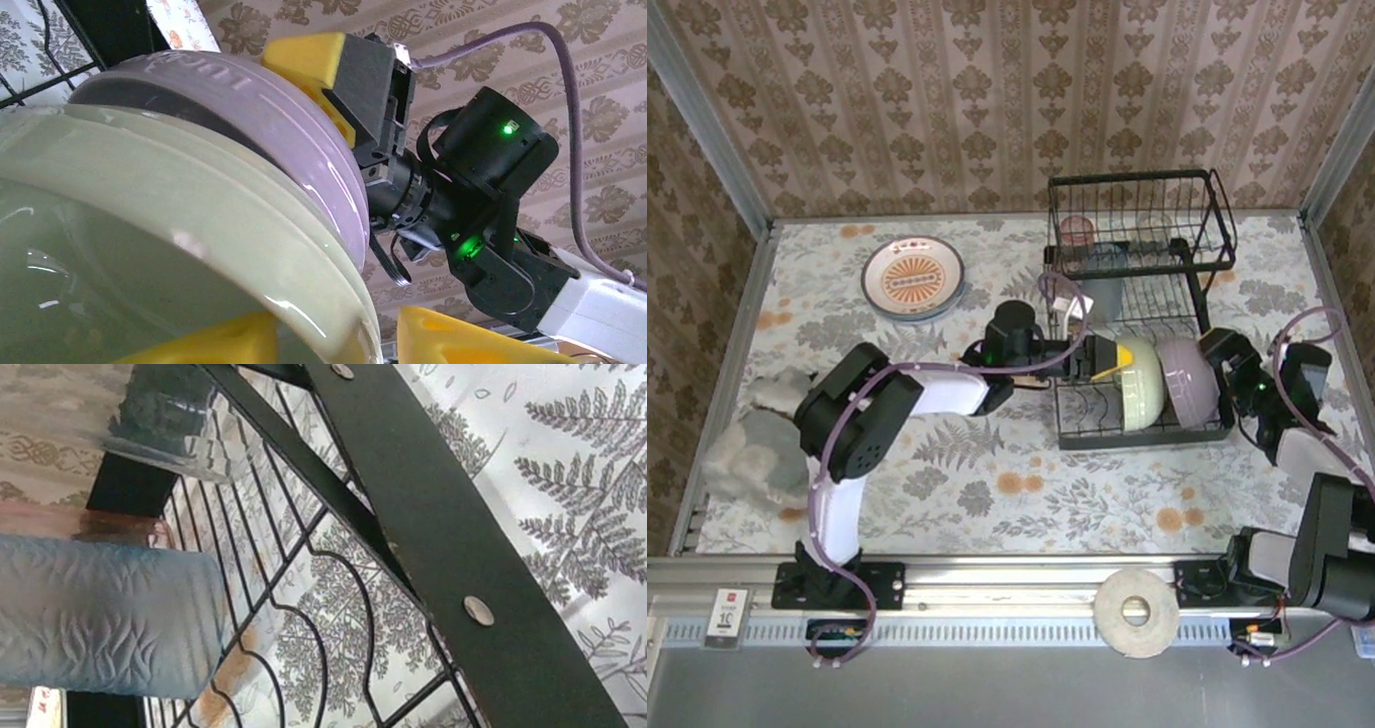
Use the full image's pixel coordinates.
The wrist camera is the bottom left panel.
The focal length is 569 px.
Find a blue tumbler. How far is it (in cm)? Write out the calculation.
Position in the image: (54, 609)
Edge pixels: (54, 688), (66, 538)
Span in pixels = sqrt((66 - 54)^2 + (688 - 538)^2) = 150 px
Physical span: about 7.2 cm
Depth = focal length * physical span / span in pixels = 569 * 7.2 / 150 = 27.3 cm
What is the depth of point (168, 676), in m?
0.29
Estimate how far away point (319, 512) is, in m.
0.27
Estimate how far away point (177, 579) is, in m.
0.29
